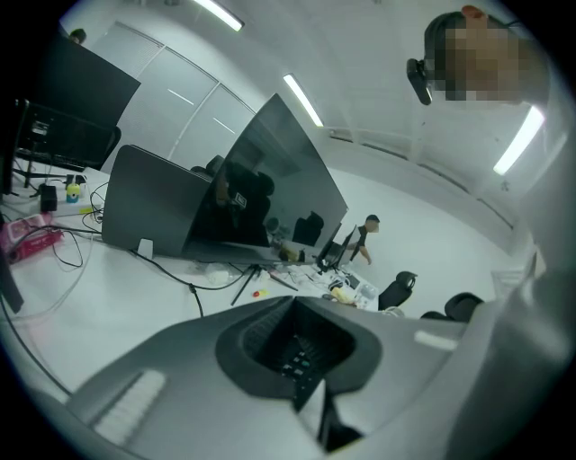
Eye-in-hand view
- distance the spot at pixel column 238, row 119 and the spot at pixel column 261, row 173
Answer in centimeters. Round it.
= 281
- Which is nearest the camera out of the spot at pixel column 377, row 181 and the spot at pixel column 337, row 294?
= spot at pixel column 337, row 294
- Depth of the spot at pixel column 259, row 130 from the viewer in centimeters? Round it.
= 22
